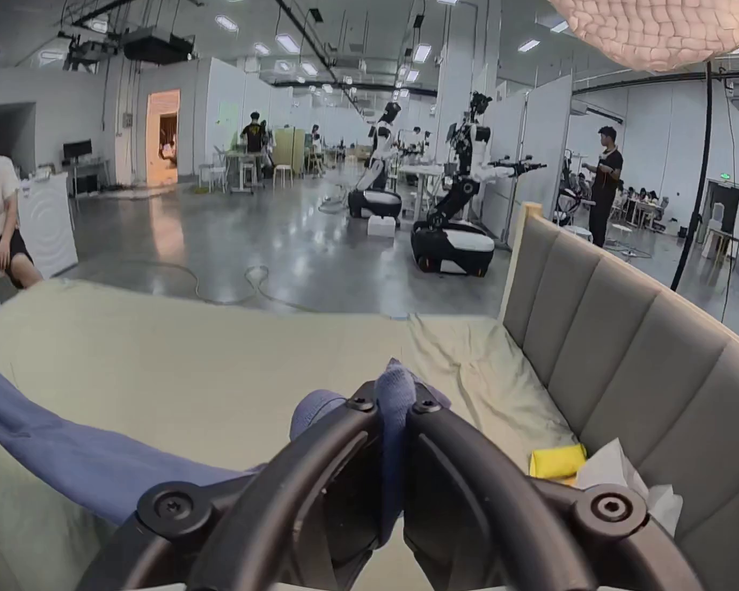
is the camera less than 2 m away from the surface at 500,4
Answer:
No.
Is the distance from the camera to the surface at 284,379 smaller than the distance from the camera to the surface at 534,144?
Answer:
Yes.
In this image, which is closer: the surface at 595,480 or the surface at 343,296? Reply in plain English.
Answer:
The surface at 595,480 is closer to the camera.
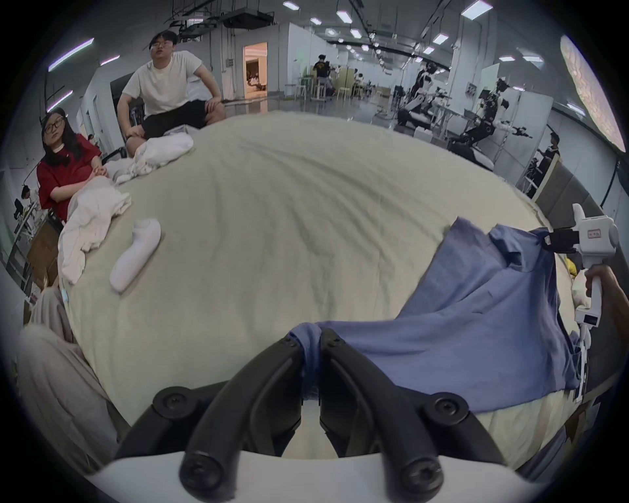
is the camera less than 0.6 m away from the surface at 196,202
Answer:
Yes.
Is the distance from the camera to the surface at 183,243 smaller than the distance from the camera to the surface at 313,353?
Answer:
No.
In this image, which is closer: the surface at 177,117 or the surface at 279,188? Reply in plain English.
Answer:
The surface at 279,188 is closer to the camera.
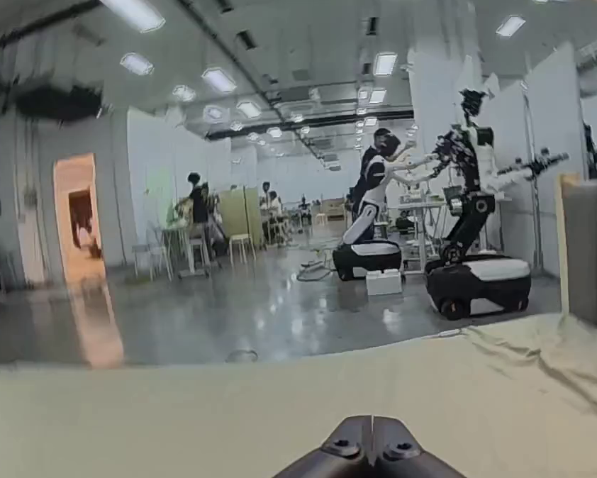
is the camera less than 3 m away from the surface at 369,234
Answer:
No.
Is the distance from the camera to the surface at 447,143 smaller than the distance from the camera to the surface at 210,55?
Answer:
Yes.
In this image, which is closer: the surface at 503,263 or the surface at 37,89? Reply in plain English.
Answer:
The surface at 503,263 is closer to the camera.
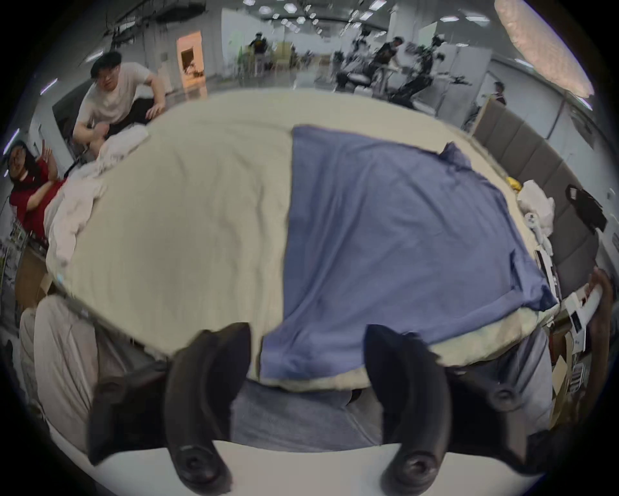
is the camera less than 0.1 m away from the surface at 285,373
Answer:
No.
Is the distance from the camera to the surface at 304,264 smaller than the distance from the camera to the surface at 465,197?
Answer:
Yes.
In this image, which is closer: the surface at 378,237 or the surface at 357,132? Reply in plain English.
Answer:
The surface at 378,237 is closer to the camera.
